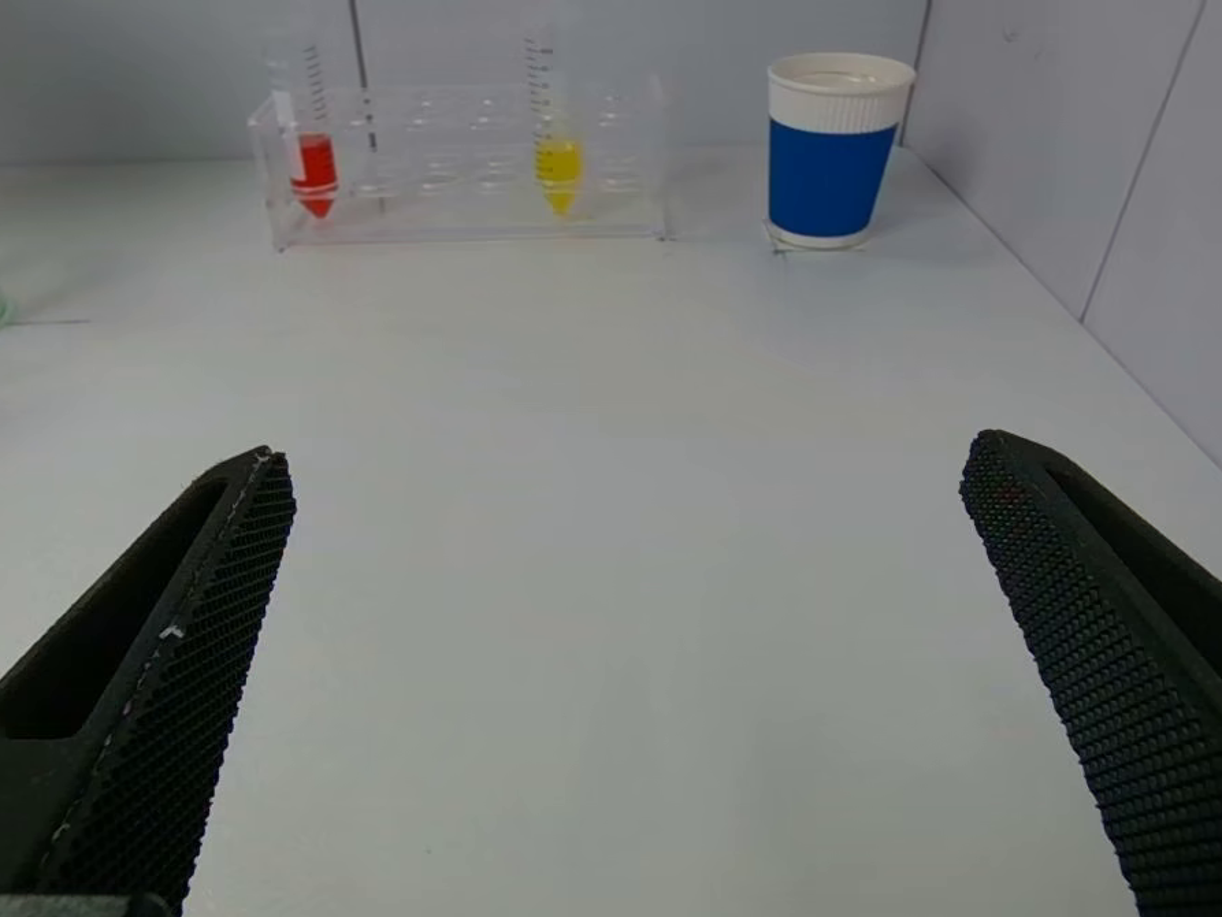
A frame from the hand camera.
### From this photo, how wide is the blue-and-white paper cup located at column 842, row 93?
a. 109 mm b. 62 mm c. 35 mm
b

